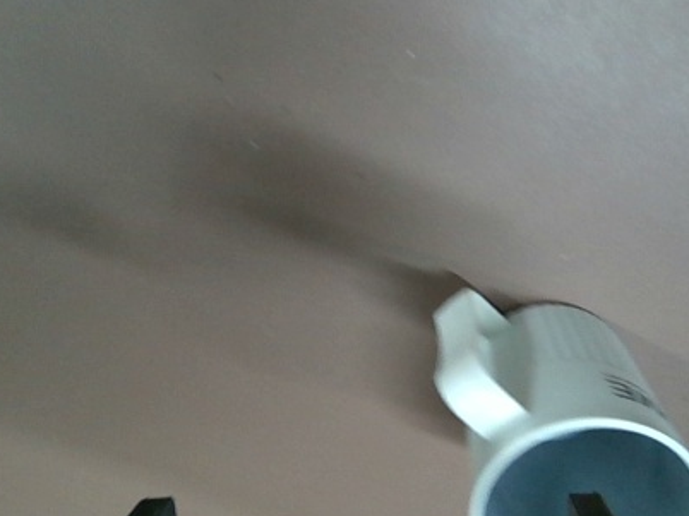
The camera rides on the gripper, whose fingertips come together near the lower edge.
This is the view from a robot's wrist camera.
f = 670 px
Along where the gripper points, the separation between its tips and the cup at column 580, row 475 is 12.4 cm.
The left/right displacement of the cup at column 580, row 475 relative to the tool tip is 8.3 cm right.
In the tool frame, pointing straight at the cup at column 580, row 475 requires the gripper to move down.
